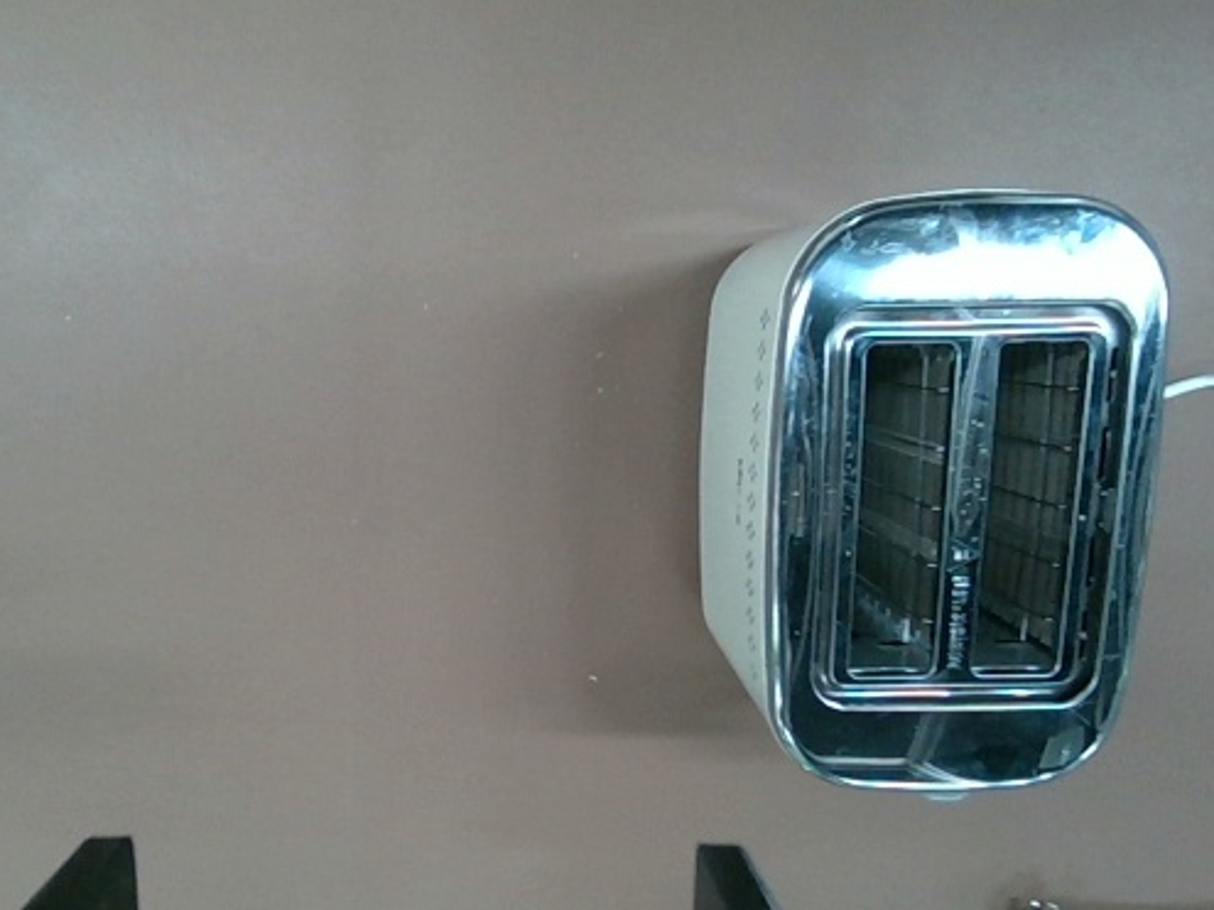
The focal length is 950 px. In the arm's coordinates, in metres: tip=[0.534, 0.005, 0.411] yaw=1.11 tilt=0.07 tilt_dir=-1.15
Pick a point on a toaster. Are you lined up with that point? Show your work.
Toaster: pixel (935, 366)
Spot straight below the gripper: (493, 499)
Error right in the picture ~ 0.187 m
Error up in the picture ~ 0.080 m
Picture right, in the arm's axes = (cos(yaw), sin(yaw)) = (cos(1.11), sin(1.11)) = (0.445, 0.896)
Picture up, in the arm's axes = (-sin(yaw), cos(yaw)) = (-0.896, 0.445)
Move = error right * picture right + error up * picture up = 0.187 * (0.445, 0.896) + 0.080 * (-0.896, 0.445) = (0.012, 0.203) m
Target = tip + move = (0.534, 0.005) + (0.012, 0.203) = (0.546, 0.208) m
Length of the move = sqrt(0.012**2 + 0.203**2) = 0.203 m
Lined up (within 0.02 m)? 0.203 >= 0.02, so no
